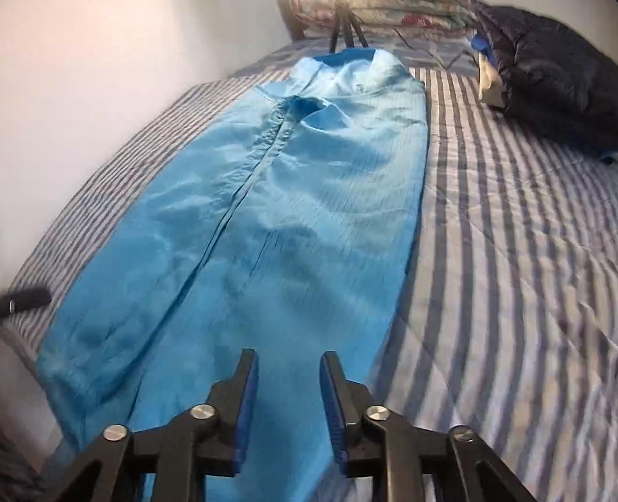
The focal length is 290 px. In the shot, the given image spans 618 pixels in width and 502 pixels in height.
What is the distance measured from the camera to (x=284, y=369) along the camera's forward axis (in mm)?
183

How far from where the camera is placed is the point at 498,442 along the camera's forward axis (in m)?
0.138

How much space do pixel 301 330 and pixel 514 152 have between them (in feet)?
1.208

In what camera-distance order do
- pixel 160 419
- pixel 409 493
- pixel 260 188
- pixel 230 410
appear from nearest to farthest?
pixel 409 493 < pixel 230 410 < pixel 160 419 < pixel 260 188

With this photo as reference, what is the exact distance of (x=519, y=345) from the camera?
17.7cm

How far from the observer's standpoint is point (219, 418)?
0.232 ft

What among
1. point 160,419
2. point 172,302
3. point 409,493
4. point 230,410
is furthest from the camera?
point 172,302

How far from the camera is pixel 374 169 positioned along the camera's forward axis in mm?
319

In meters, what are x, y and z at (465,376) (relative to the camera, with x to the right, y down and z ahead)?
(0.118, 0.089, 0.177)

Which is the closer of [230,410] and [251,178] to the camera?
[230,410]

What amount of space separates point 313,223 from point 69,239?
429mm

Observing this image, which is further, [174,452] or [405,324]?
[405,324]

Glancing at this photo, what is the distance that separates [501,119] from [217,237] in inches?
18.72

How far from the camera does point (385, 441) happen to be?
0.064m

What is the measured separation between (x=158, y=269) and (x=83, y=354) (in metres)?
0.122

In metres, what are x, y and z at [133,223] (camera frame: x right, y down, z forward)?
(-0.219, -0.039, 0.315)

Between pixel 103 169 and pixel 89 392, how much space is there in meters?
0.504

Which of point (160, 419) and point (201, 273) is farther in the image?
point (201, 273)

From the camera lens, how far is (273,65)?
0.823 m

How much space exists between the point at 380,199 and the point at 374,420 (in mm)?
241

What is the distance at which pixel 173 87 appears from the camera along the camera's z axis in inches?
24.48

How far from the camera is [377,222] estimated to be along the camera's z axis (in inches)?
10.33

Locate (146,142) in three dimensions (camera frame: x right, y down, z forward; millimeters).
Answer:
(-351, -250, 535)
